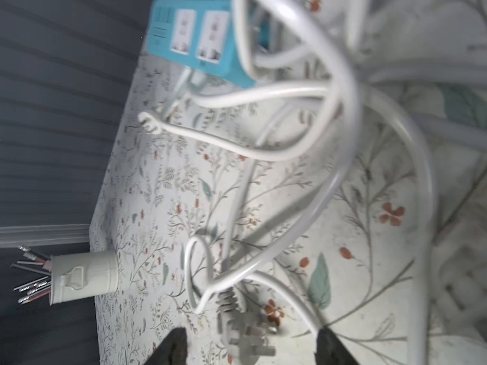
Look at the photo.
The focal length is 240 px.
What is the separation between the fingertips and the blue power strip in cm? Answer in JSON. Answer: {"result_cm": 24.1}
